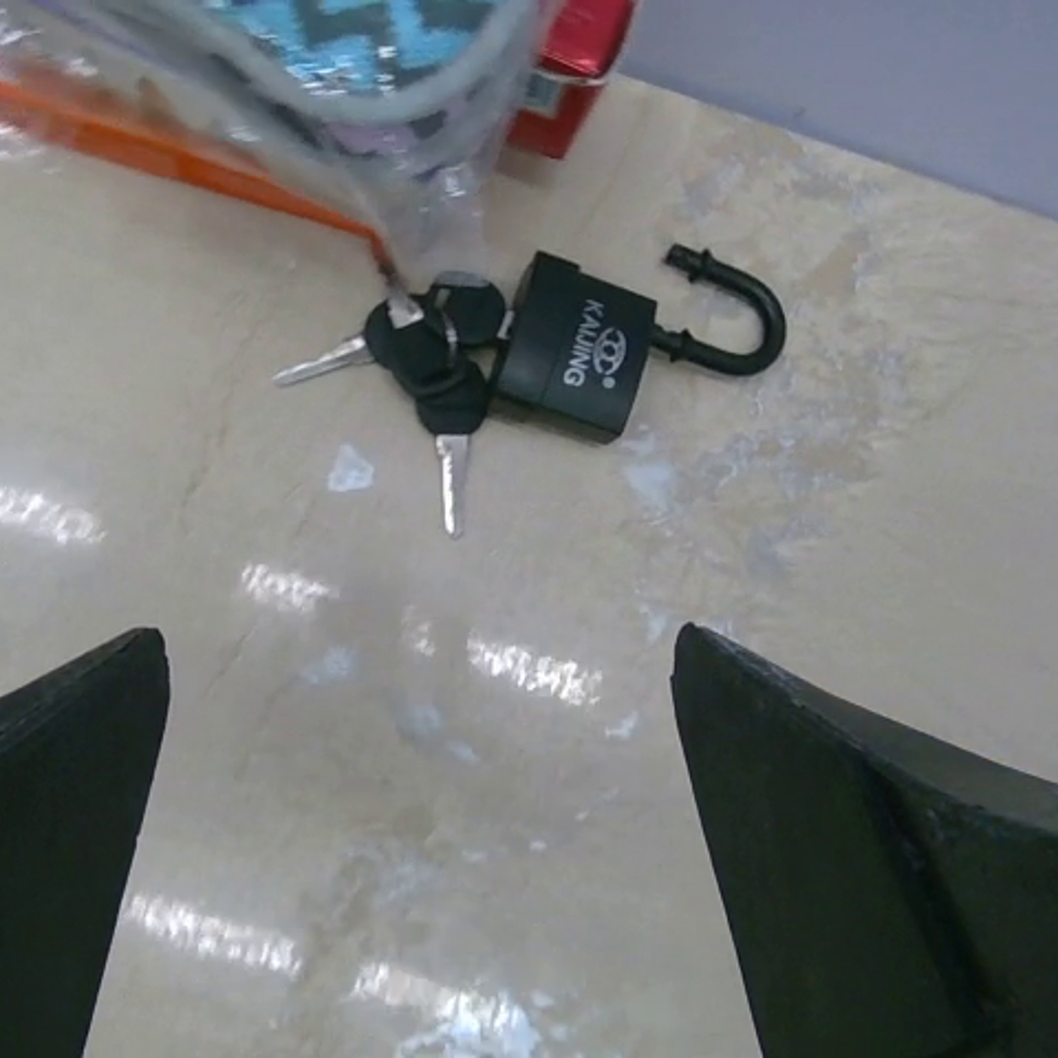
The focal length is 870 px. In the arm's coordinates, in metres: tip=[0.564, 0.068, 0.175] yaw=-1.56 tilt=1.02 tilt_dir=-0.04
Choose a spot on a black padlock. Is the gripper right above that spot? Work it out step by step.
Black padlock: at (605, 351)
Going straight down, the gripper lands at: (388, 654)
Gap right in the image ≈ 0.073 m
Gap up in the image ≈ 0.102 m
Image right, in the arm's axes = (cos(yaw), sin(yaw)) = (cos(-1.56), sin(-1.56)) = (0.011, -1.000)
Image up, in the arm's axes = (-sin(yaw), cos(yaw)) = (1.000, 0.011)
Move = gap right · image right + gap up · image up = 0.073 · (0.011, -1.000) + 0.102 · (1.000, 0.011) = (0.103, -0.072) m
Goal = tip + move = (0.564, 0.068) + (0.103, -0.072) = (0.667, -0.004) m
Length of the move = √(0.103² + (-0.072)²) = 0.126 m
Lined up (within 0.02 m)? 0.126 ≥ 0.02, so no
